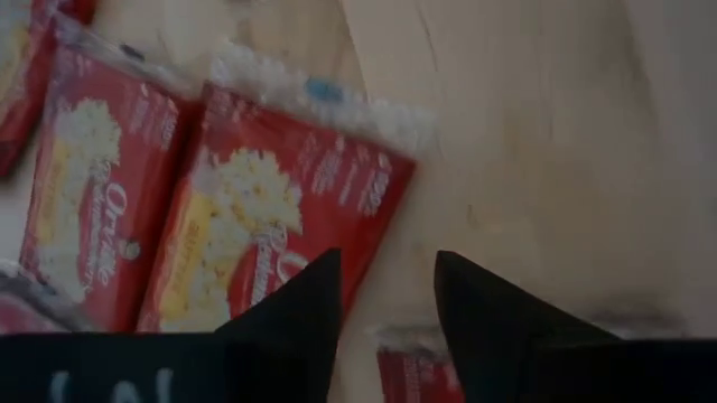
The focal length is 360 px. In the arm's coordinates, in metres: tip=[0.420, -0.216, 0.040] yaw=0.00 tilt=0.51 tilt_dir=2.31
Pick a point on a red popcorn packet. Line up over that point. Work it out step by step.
Red popcorn packet: pixel (28, 43)
Where the gripper would land: (421, 253)
Gap right in the image ≈ -0.227 m
Gap up in the image ≈ 0.117 m
Image right, in the arm's axes = (cos(yaw), sin(yaw)) = (cos(0.00), sin(0.00)) = (1.000, 0.000)
Image up, in the arm's axes = (-sin(yaw), cos(yaw)) = (0.000, 1.000)
Move = gap right × image right + gap up × image up = -0.227 × (1.000, 0.000) + 0.117 × (0.000, 1.000) = (-0.227, 0.117) m
New position = tip + move = (0.420, -0.216) + (-0.227, 0.117) = (0.193, -0.099) m
Length of the move = √((-0.227)² + 0.117²) = 0.255 m
Lined up to begin with (within 0.02 m)? 0.255 ≥ 0.02, so no
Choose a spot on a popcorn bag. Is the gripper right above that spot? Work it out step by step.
Popcorn bag: pixel (120, 106)
Where the gripper would land: (421, 253)
Gap right in the image ≈ -0.147 m
Gap up in the image ≈ 0.071 m
Image right, in the arm's axes = (cos(yaw), sin(yaw)) = (cos(0.00), sin(0.00)) = (1.000, 0.000)
Image up, in the arm's axes = (-sin(yaw), cos(yaw)) = (0.000, 1.000)
Move = gap right × image right + gap up × image up = -0.147 × (1.000, 0.000) + 0.071 × (0.000, 1.000) = (-0.147, 0.071) m
New position = tip + move = (0.420, -0.216) + (-0.147, 0.071) = (0.273, -0.145) m
Length of the move = √((-0.147)² + 0.071²) = 0.163 m
Lined up (within 0.02 m)? 0.163 ≥ 0.02, so no
